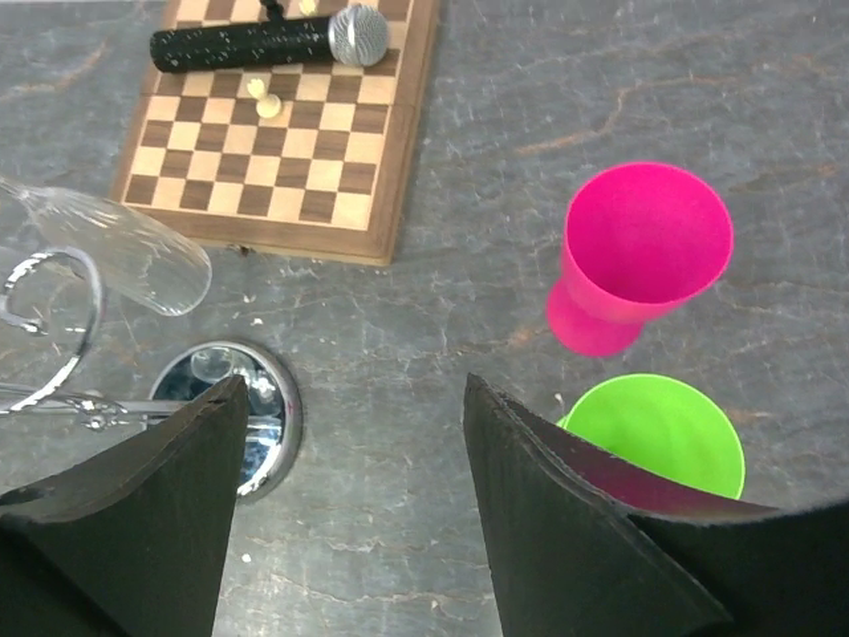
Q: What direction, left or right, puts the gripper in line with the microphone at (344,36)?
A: left
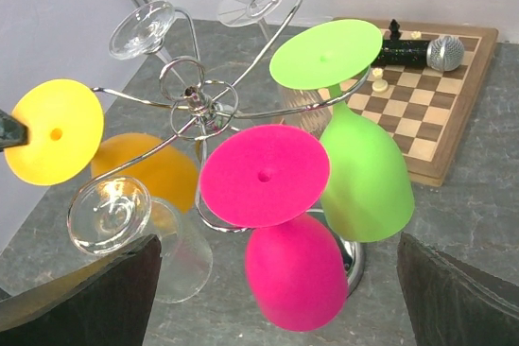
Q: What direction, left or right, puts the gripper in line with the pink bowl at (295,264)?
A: right
